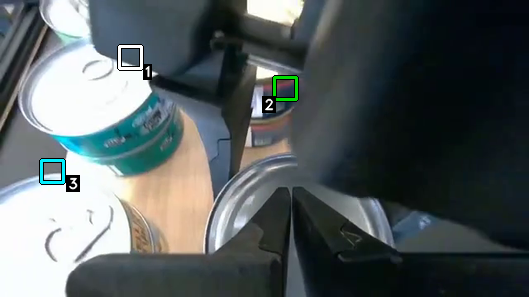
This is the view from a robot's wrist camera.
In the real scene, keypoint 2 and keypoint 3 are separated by 244 millimetres, point to point.
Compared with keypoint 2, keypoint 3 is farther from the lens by 92 millimetres.
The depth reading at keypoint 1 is 81 millimetres.
